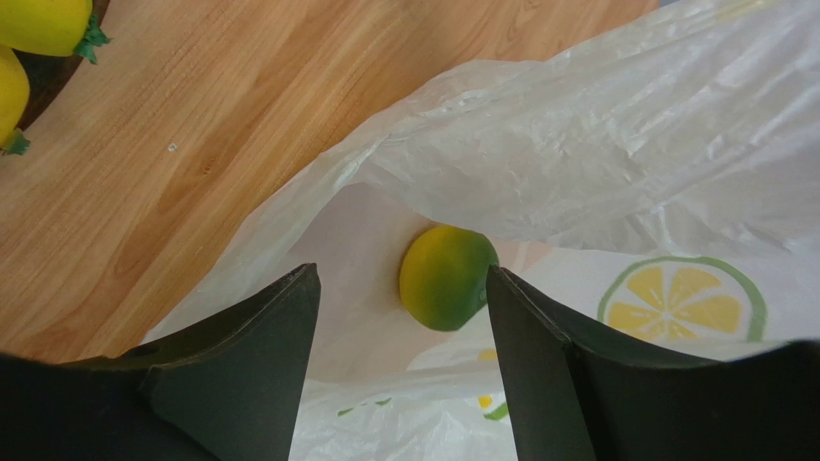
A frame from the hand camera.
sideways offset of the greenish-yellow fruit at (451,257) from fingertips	2.7 centimeters to the right.
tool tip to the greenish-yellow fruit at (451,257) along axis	5.5 centimeters.
